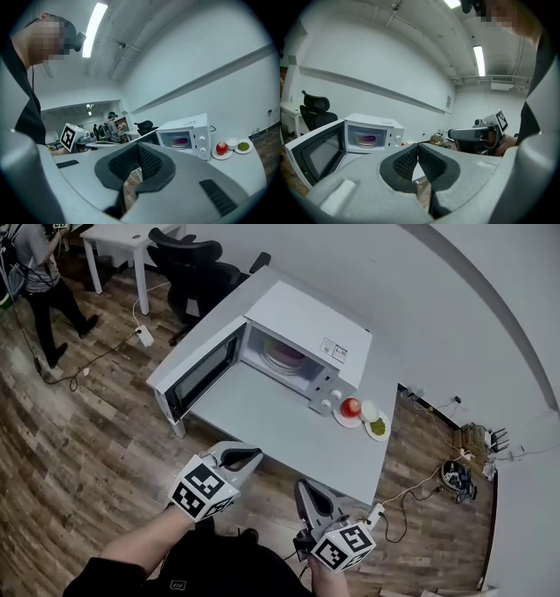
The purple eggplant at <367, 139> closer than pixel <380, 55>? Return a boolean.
true

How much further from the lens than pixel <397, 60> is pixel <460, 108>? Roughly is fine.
6 ft

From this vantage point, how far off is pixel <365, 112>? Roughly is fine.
4 ft

